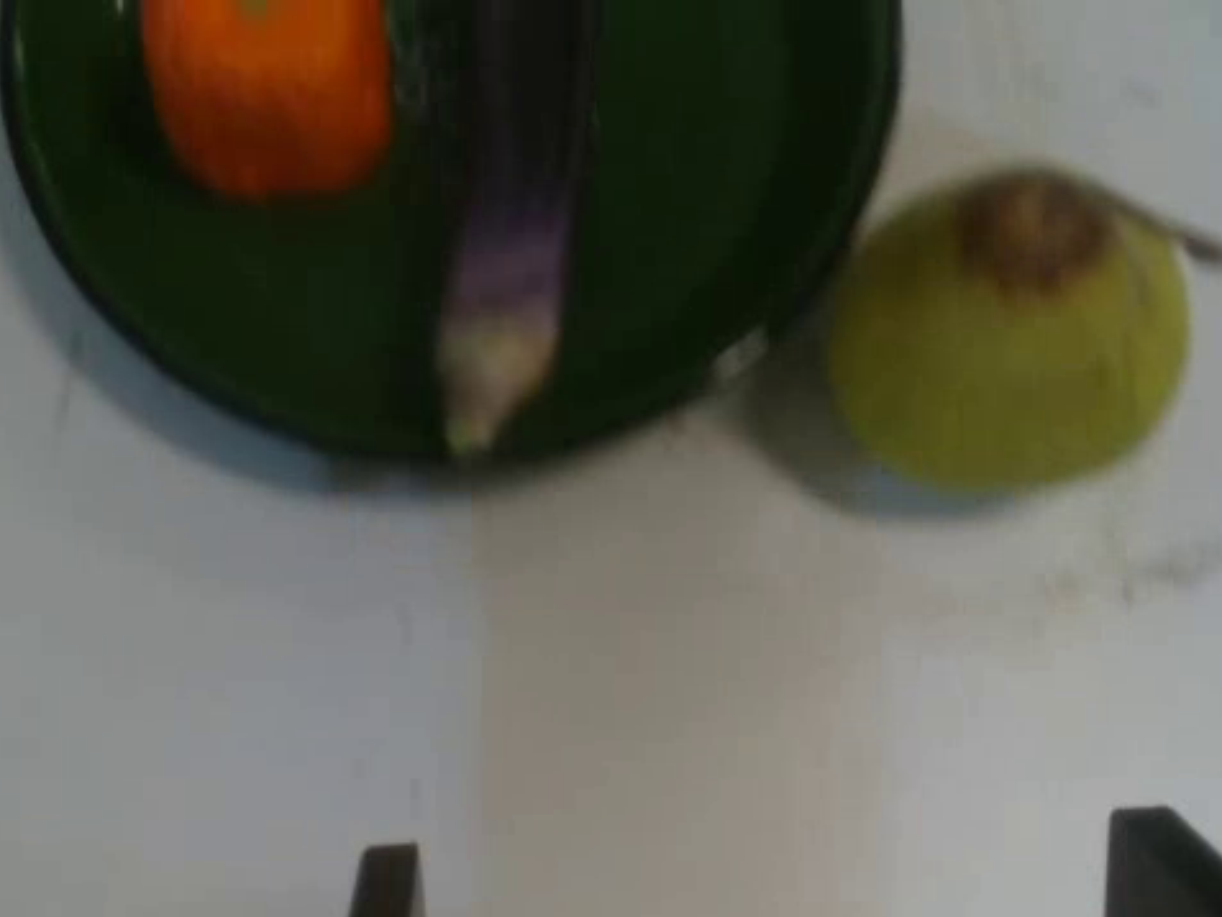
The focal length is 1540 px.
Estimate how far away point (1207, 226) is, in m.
0.405
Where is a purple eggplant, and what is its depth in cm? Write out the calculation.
Location: (508, 234)
Edge pixels: (463, 221), (572, 233)
Size in the image = sqrt((572 - 463)^2 + (233 - 221)^2) = 110 px
True size: about 2.6 cm
Distance = focal length * true size / size in the image = 1540 * 2.6 / 110 = 36.4 cm
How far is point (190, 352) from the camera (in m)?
0.366
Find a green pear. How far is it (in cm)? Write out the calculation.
Location: (1008, 331)
Edge pixels: (851, 260), (1166, 409)
Size in the image = sqrt((1166 - 851)^2 + (409 - 260)^2) = 348 px
True size: about 7.6 cm
Distance = focal length * true size / size in the image = 1540 * 7.6 / 348 = 33.6 cm
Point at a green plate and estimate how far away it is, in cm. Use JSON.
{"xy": [728, 157], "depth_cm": 40.0}
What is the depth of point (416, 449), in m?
0.361
